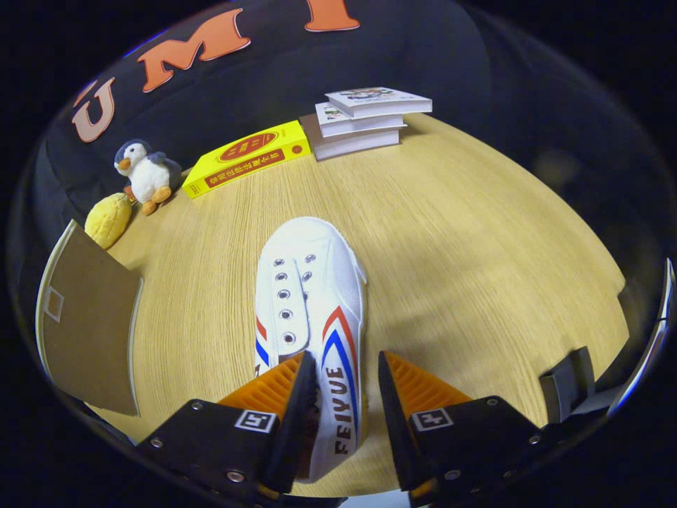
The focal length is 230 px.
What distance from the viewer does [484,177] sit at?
0.294 m

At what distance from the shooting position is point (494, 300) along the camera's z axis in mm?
178

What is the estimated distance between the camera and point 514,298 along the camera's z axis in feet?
0.571

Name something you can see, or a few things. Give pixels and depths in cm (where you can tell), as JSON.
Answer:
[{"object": "dark bracket", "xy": [566, 384]}, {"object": "yellow book", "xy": [247, 158], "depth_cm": 37.7}, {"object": "wooden table", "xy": [484, 269], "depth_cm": 20.2}, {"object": "penguin plush", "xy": [146, 173]}, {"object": "white canvas shoe", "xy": [307, 282], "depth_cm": 16.2}, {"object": "yellow soft toy", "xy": [108, 221]}]

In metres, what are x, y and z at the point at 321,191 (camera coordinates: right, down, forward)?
(-0.024, -0.103, 0.322)

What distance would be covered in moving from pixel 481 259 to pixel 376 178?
7.84 inches

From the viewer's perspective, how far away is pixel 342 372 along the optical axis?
0.387ft

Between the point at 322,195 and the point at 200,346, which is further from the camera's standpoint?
the point at 322,195

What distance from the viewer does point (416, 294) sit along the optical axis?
198 mm

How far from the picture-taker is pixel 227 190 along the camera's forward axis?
383 millimetres

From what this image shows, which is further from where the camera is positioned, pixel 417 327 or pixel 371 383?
pixel 417 327

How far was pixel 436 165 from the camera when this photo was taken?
0.327 metres

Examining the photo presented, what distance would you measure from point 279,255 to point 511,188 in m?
0.351

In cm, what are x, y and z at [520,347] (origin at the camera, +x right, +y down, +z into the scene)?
(16.4, 9.5, 14.3)

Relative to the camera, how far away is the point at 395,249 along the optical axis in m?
0.234

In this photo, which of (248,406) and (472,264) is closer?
(248,406)

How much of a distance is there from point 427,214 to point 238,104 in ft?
2.132
